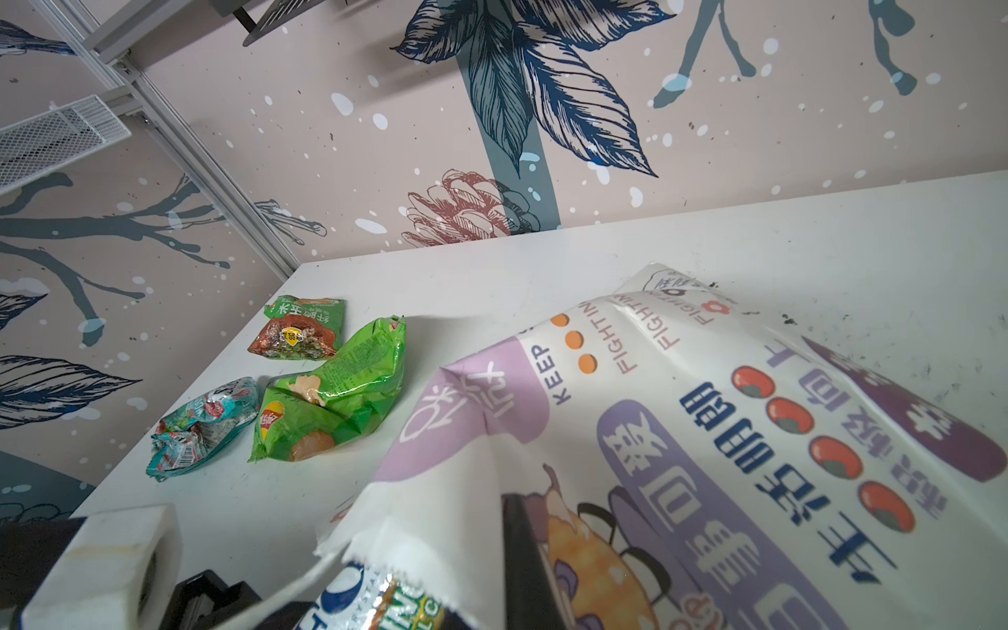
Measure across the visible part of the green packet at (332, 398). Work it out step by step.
Physical span ≈ 8.1 cm
Edges: (315, 370), (356, 438)
Span in the image = sqrt((356 - 315)^2 + (438 - 370)^2) = 79 px
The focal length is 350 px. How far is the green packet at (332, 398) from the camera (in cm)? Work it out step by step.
Distance = focal length * physical span / span in the image = 350 * 8.1 / 79 = 35.9 cm
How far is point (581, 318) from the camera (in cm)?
17.1
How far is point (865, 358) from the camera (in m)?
0.283
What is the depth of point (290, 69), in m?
0.520
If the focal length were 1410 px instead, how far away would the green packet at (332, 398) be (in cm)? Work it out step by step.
Distance = focal length * physical span / span in the image = 1410 * 8.1 / 79 = 144.6 cm
